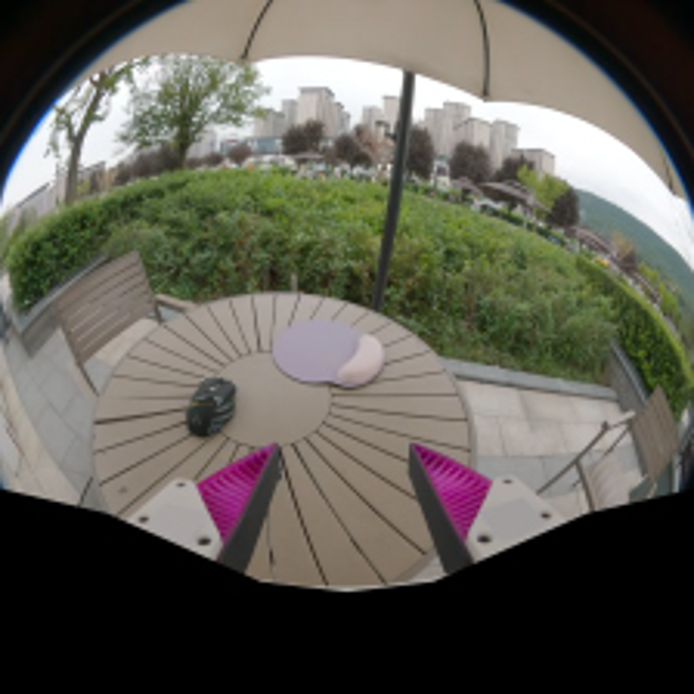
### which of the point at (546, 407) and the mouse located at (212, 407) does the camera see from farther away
point at (546, 407)

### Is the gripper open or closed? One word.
Open

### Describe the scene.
A gripper with magenta pads reaches over a round slatted table on an outdoor terrace. A pale purple mat with a pinkish raised part and a dark, rounded object lie on the table. Behind it are chairs, a green hedge, trees and tall buildings under an overcast sky.

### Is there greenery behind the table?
Yes, a leafy hedge.

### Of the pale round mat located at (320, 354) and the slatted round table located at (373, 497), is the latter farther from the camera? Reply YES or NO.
NO.

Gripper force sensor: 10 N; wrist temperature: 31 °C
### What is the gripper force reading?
10 N

